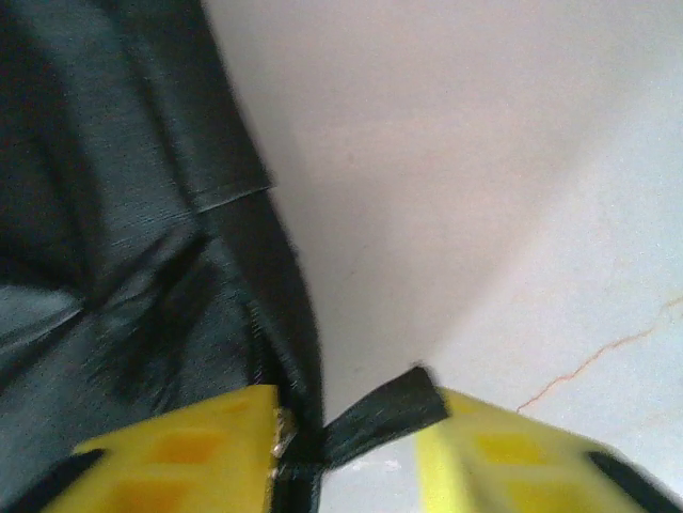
The camera is separated from the spot at (355,309) by 174 millimeters.
Seen from the camera, the spot at (73,289) lies at a depth of 165 millimeters.
The estimated depth of the spot at (252,378) from the camera is 162 millimeters.
In this image, the depth of the spot at (417,25) is roughly 161 millimeters.
